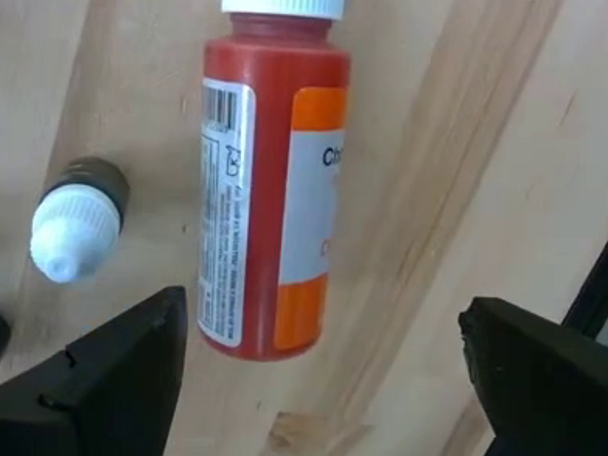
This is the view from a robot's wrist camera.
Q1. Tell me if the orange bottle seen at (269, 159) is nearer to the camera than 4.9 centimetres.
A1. Nope.

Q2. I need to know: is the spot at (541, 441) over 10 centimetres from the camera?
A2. Nope.

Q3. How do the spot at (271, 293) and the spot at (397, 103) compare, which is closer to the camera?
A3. The spot at (271, 293).

